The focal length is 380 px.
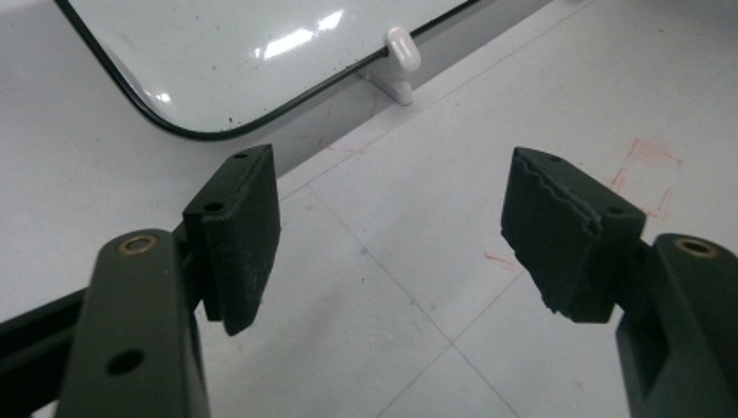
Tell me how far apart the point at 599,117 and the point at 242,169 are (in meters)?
0.199

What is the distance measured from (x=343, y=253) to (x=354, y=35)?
99mm

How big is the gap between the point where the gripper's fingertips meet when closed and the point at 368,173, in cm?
7.4

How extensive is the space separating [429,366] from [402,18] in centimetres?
15.8

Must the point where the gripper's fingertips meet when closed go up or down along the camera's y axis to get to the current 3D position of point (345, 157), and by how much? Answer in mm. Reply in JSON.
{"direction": "up", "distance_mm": 21}

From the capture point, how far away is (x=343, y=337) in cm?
14.3

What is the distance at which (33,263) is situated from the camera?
0.152 meters

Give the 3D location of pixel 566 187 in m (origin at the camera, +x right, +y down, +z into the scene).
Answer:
(0.045, -0.005, 0.085)

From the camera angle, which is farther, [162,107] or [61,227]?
[61,227]

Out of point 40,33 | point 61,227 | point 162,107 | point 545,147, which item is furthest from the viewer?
point 40,33

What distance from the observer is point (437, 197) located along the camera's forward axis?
176 millimetres

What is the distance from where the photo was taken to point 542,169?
3.66 inches

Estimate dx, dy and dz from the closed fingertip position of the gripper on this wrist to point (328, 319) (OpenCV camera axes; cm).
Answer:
(-2.1, 4.7, 3.8)

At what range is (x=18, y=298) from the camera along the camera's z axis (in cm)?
14.3

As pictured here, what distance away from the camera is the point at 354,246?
0.162 meters

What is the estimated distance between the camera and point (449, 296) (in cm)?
15.2

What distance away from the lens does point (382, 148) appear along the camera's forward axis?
188mm

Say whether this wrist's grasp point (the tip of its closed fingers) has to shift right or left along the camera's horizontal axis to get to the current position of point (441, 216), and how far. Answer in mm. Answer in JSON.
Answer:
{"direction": "right", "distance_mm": 28}

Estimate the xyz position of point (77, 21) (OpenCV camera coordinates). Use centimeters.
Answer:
(-9.7, -6.2, 12.5)

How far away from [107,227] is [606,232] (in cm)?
18.4

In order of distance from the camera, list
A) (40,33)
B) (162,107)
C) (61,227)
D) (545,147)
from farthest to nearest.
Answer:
1. (40,33)
2. (545,147)
3. (61,227)
4. (162,107)

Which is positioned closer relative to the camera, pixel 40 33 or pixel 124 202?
pixel 124 202

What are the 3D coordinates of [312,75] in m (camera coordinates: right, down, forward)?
(-0.025, -0.058, 0.164)

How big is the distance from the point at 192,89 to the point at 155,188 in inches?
2.28

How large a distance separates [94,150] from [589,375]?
23.8 cm

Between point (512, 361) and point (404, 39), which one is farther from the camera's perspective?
point (404, 39)

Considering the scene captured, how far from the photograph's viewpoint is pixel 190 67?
0.141 m
